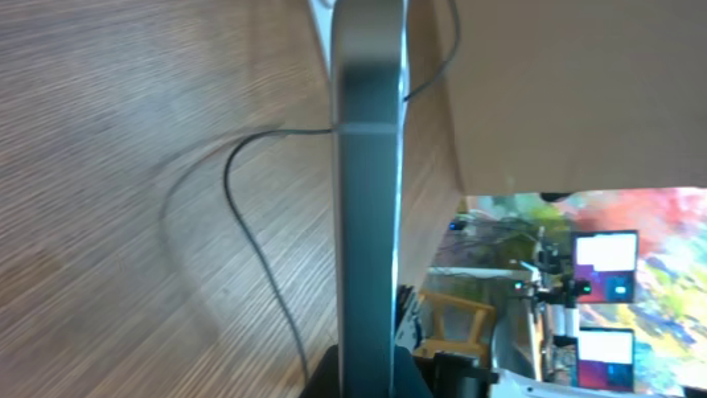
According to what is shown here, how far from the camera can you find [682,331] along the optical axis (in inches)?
94.34

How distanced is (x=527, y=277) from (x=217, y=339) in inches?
75.63

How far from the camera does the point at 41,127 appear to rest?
0.243 meters

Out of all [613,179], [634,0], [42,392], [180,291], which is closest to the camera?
[42,392]

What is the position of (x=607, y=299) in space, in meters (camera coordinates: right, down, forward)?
(1.403, 0.555, 2.279)

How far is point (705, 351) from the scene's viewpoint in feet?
7.859

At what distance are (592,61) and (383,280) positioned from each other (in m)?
0.823

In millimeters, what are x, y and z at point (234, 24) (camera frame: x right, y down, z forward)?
(-100, -147, 370)

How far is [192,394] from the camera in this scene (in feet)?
1.066

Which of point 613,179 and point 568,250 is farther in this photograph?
point 568,250

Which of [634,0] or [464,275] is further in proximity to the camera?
[464,275]

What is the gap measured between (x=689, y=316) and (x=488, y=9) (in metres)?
2.544

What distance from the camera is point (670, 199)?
2.162m

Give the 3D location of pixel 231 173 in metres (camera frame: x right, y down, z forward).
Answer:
(-0.102, -0.021, 0.365)

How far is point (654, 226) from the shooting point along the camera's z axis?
2.236 m

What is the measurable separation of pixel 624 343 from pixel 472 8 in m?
2.314

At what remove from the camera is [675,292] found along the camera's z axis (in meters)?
2.326

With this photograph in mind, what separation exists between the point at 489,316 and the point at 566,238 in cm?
76.6

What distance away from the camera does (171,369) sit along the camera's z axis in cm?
31.0

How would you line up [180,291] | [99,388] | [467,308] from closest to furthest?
[99,388] < [180,291] < [467,308]

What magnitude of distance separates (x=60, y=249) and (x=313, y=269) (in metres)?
0.254

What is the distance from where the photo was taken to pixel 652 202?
219.9 cm
